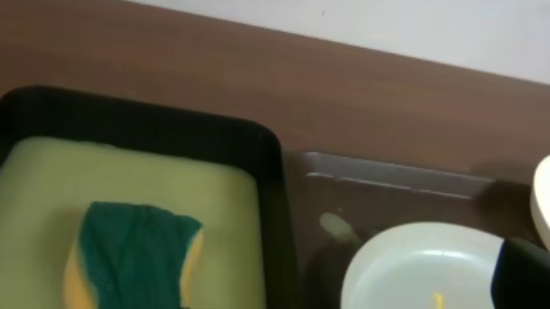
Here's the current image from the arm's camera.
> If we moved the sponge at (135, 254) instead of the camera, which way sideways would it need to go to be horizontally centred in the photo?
right
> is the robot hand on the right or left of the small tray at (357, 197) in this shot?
left
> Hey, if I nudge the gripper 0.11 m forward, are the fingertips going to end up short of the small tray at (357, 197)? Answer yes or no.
yes
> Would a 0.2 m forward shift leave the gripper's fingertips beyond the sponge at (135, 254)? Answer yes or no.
yes
